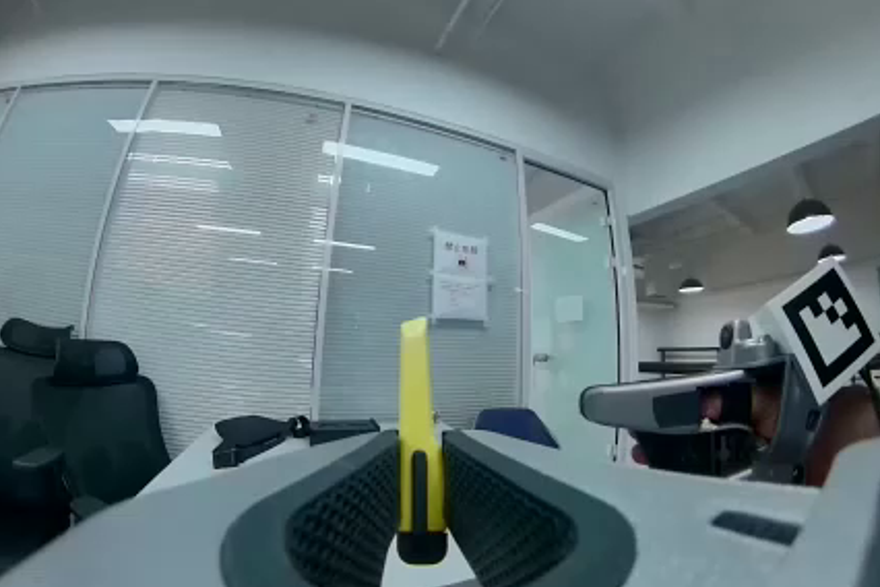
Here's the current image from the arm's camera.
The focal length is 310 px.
In real life, the notice is about 0.45 meters long.
Measured from the camera, the notice is 1.53 meters away.
